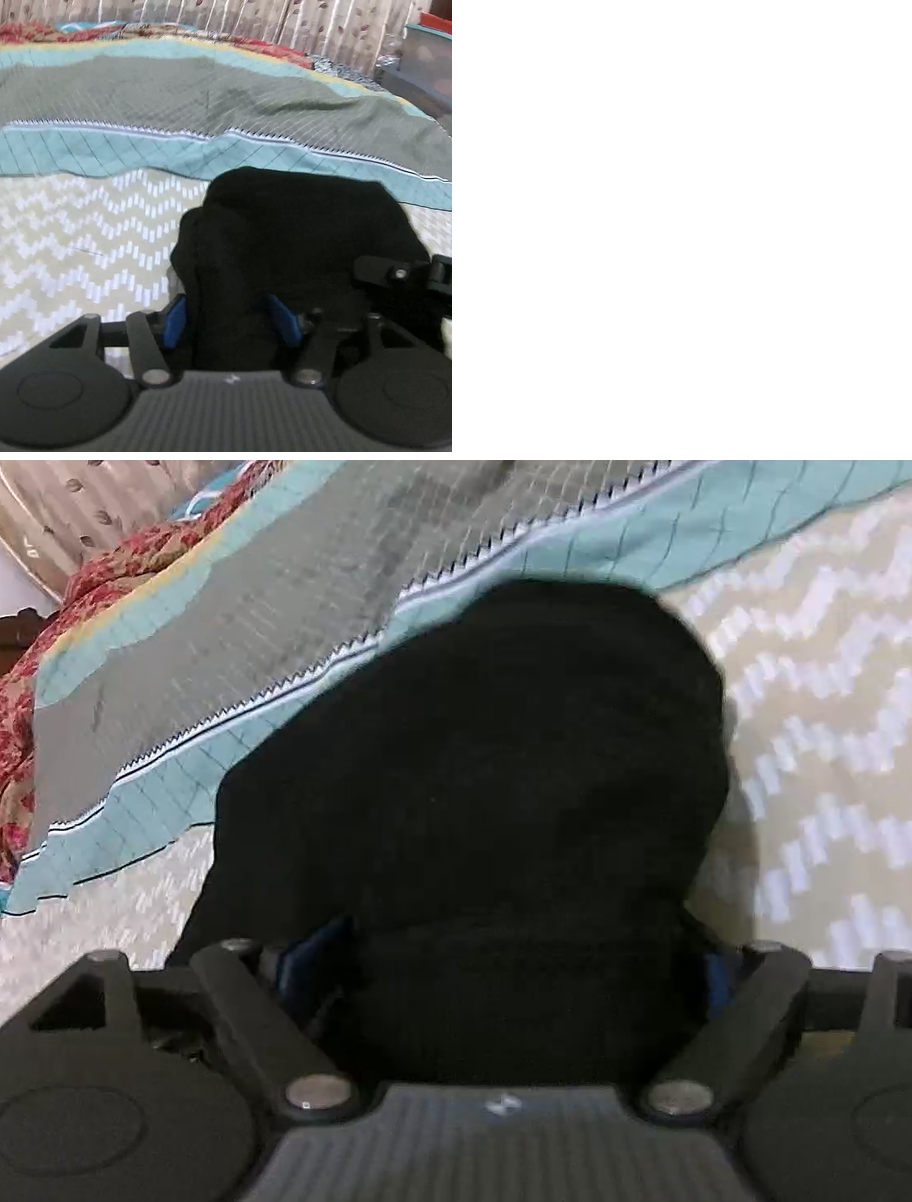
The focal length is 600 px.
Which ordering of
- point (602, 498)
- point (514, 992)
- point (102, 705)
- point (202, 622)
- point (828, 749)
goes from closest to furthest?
point (514, 992) → point (828, 749) → point (602, 498) → point (202, 622) → point (102, 705)

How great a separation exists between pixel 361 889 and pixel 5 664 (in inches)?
58.64

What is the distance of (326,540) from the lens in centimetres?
46.5

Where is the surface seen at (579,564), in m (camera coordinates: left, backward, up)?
(-0.067, -0.312, 0.147)

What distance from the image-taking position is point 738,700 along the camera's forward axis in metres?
0.198

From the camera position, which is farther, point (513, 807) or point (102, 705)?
point (102, 705)

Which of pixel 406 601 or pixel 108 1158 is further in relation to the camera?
pixel 406 601

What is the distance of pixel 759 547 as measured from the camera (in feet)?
0.764

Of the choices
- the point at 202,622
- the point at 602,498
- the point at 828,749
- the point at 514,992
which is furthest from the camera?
the point at 202,622

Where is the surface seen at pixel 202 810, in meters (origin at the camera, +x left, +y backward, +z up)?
(0.208, -0.474, 0.014)

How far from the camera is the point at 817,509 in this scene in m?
0.221

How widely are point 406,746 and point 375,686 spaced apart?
0.081ft

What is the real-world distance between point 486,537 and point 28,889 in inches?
30.16

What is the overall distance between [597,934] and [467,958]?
24mm

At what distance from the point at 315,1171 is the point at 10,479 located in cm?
170.7

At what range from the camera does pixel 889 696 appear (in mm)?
156

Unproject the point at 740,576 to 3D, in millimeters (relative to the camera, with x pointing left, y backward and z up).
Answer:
(-125, -233, 111)

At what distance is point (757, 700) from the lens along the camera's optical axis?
19.2cm

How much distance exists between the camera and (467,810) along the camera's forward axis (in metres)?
0.125

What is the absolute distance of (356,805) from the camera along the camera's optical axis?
0.473 feet

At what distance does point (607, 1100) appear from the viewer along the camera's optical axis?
0.057m

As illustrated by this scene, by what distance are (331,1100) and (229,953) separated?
0.042 metres

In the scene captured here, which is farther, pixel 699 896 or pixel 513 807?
pixel 699 896
